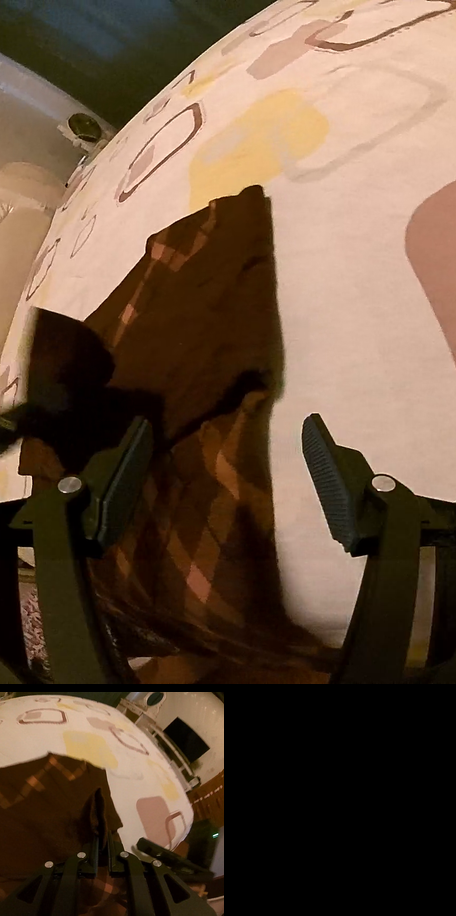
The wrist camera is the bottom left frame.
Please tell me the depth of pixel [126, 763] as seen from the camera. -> 14.3in
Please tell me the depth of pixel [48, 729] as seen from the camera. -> 10.0in
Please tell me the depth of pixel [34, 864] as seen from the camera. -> 4.2in
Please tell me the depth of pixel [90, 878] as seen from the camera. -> 2.5in
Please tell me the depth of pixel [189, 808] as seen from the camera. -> 22.7in
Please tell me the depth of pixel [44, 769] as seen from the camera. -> 7.3in
